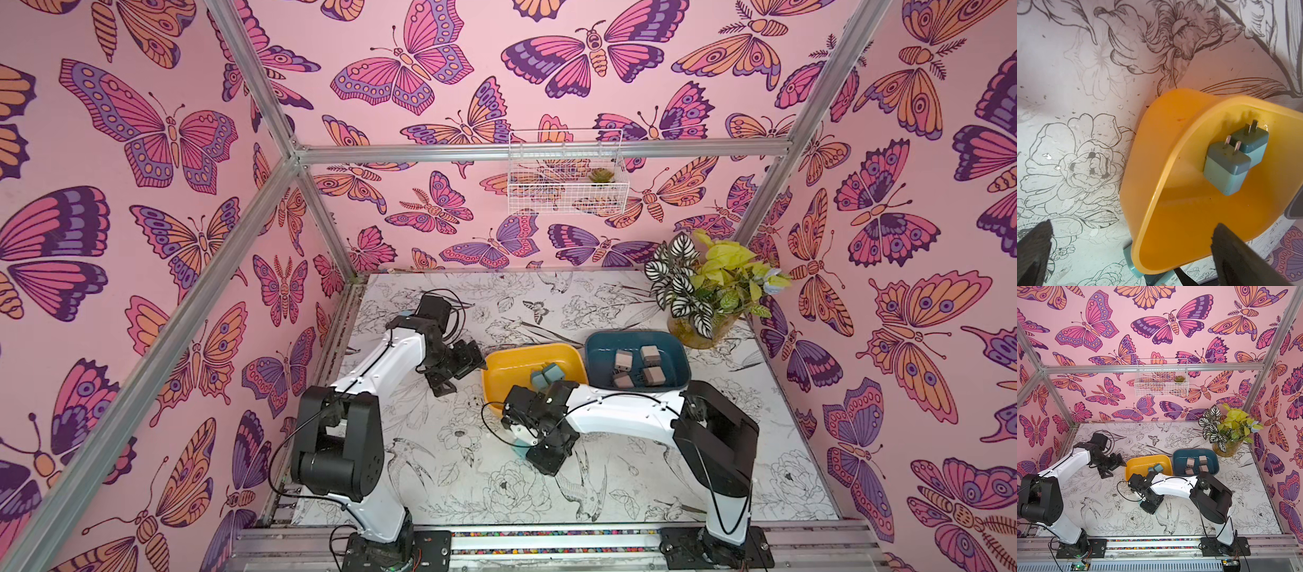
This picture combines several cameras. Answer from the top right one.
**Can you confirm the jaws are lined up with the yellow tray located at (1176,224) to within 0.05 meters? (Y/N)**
N.

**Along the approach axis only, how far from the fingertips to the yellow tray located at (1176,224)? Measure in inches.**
3 inches.

